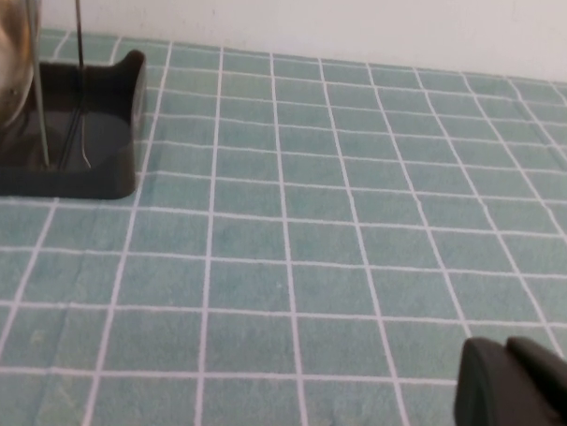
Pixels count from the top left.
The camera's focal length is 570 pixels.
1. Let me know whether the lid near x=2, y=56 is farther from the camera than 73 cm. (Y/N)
N
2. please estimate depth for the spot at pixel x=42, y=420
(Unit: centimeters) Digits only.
24.5
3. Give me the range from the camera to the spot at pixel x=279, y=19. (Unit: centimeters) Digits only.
54.7
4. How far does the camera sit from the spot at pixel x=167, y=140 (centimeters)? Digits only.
42.0
